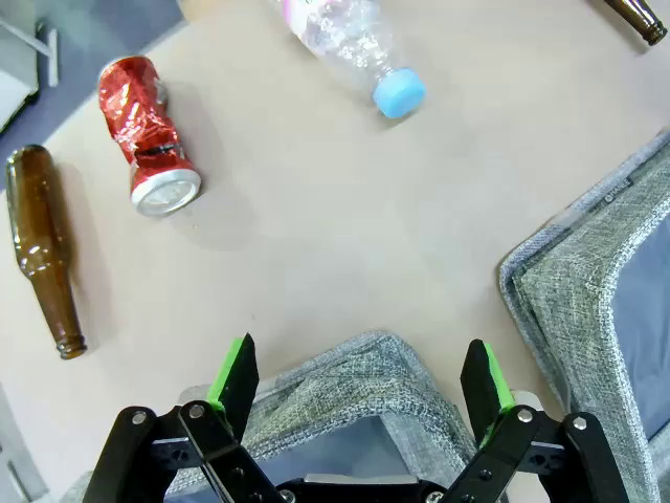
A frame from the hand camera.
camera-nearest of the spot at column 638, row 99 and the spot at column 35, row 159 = the spot at column 638, row 99
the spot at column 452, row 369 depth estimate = 22.9cm
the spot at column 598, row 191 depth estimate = 22.1cm
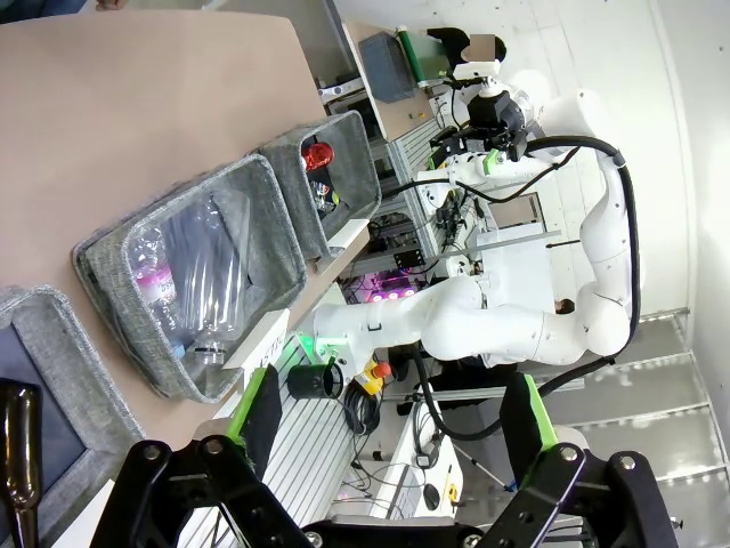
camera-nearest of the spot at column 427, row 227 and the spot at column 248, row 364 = the spot at column 248, row 364
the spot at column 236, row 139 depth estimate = 66.2cm
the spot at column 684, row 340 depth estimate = 279.1cm
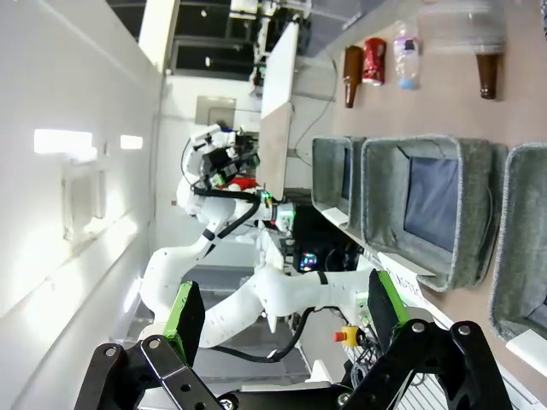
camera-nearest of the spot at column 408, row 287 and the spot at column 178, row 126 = the spot at column 408, row 287
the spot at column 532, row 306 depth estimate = 28.4cm
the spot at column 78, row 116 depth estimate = 248.0cm
